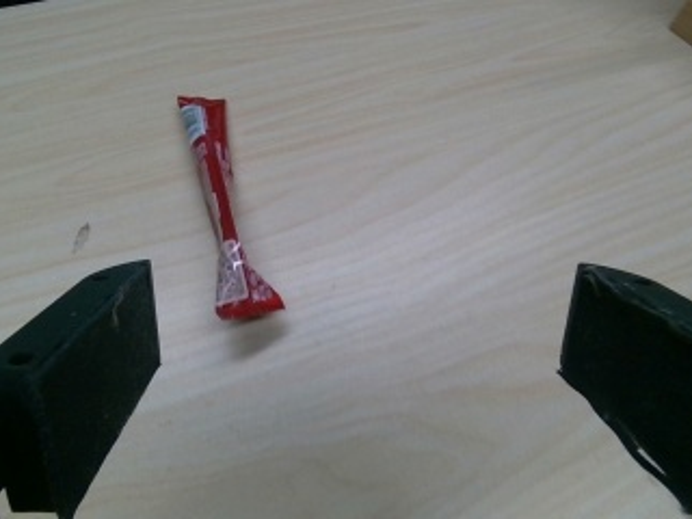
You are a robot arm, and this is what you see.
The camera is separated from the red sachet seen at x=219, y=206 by 20 cm.
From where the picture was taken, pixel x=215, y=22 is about 31 cm away.
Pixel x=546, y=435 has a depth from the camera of 18 cm.
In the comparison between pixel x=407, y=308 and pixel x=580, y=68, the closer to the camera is pixel x=407, y=308.
